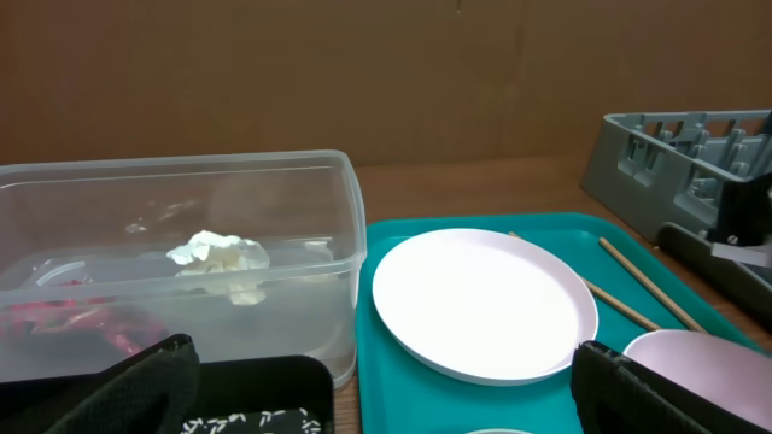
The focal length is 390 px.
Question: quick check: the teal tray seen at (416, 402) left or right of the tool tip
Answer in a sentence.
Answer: To center on the teal tray seen at (416, 402), the arm must translate right.

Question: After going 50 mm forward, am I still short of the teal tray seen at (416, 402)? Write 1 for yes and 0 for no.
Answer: 1

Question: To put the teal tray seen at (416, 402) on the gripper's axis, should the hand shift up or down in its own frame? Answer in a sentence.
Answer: In the gripper's own frame, the vertical direction toward the teal tray seen at (416, 402) is down.

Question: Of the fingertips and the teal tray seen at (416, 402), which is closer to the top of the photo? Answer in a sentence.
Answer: The fingertips are nearer the top of the photo than the teal tray seen at (416, 402).

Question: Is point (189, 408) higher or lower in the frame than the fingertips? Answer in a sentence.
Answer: In the frame, point (189, 408) appears lower than the fingertips.

